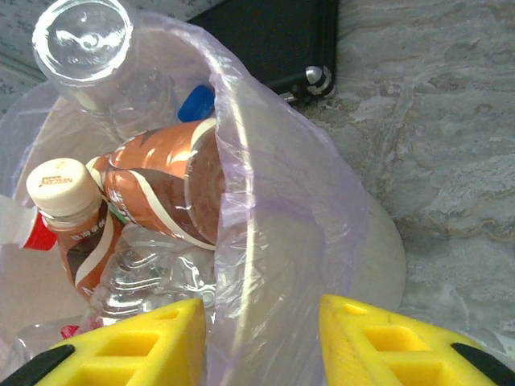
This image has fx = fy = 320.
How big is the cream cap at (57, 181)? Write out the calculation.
True size ≈ 3.6 cm
Endpoints: (45, 161), (77, 212)
Size in pixels = √((77 - 45)² + (212 - 161)²) = 60 px
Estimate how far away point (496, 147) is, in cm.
31.4
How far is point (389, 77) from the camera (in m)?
0.397
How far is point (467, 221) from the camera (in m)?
0.316
